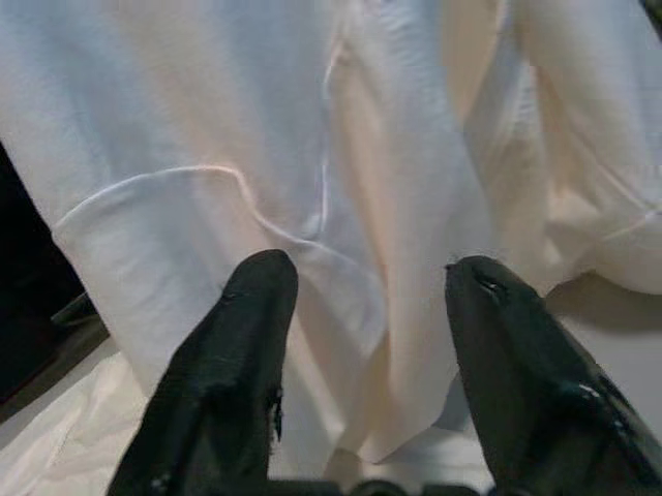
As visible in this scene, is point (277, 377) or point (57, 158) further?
point (57, 158)

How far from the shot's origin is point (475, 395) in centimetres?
7.8

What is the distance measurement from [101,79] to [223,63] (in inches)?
1.20

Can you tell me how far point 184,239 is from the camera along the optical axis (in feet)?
0.377

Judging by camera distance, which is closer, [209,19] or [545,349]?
[545,349]

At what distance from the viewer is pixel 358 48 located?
132 mm

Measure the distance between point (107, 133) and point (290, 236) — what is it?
2.24 inches

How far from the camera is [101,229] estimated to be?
0.105m

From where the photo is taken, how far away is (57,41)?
3.94 inches

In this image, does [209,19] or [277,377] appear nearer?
[277,377]

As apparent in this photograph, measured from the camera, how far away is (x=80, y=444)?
1.196 ft

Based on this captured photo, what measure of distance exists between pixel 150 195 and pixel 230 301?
0.173ft

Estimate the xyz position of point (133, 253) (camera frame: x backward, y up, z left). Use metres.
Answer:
(-0.108, -0.002, 0.051)

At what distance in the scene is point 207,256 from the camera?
118 millimetres

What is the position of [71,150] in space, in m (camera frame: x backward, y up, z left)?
(-0.102, 0.023, 0.064)

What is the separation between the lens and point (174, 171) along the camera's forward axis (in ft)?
0.378

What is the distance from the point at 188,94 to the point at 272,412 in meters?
0.086

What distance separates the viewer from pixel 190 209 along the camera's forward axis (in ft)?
0.384

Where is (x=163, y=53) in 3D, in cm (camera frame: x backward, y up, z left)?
(-10.8, 5.0, 4.4)

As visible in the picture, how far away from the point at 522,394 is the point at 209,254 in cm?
8.6

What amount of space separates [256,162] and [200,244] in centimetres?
2.8
